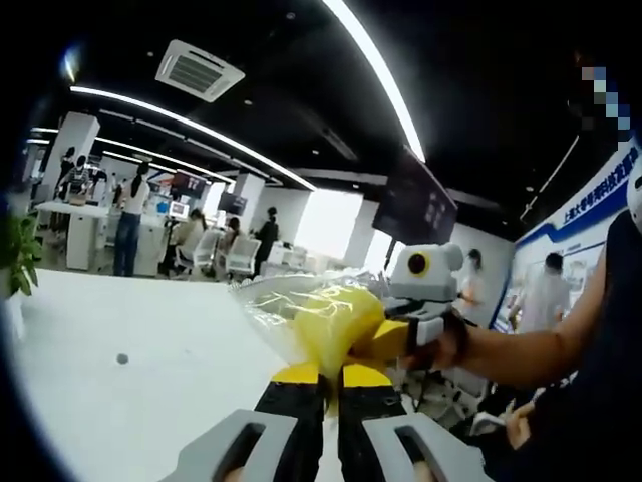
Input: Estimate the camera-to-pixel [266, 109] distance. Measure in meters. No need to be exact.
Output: 2.4 m
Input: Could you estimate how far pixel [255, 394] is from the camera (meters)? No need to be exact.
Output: 0.4 m
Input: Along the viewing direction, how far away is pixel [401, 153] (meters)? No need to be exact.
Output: 0.6 m
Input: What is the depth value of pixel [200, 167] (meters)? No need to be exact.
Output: 4.9 m
